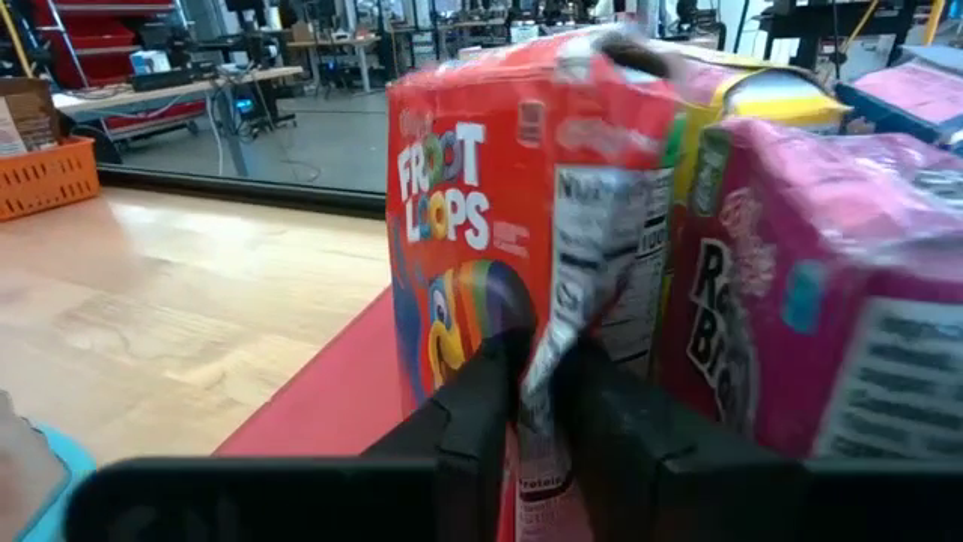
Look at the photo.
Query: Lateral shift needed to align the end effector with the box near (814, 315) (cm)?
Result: 3.8 right
